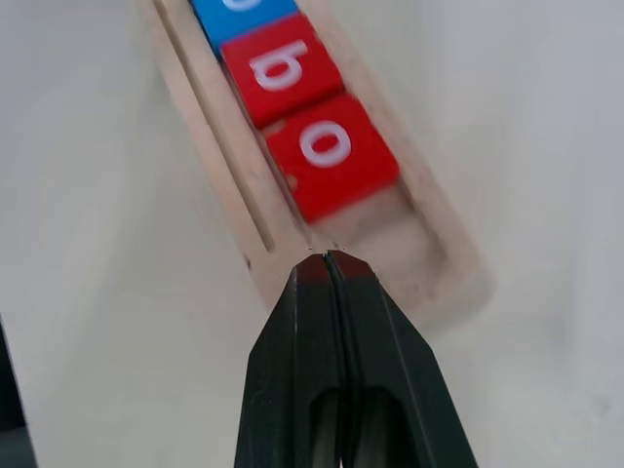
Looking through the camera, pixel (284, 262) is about 10.6 centimetres away.
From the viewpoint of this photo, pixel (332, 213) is 10.9 centimetres away.
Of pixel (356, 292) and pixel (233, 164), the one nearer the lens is pixel (356, 292).
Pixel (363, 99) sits 12.2 centimetres from the camera.
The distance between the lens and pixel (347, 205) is 11.0 centimetres.
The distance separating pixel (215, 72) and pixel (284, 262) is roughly 6.8 centimetres.
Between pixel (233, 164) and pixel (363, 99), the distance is 4.6 centimetres.
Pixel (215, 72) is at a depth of 12.6 centimetres.
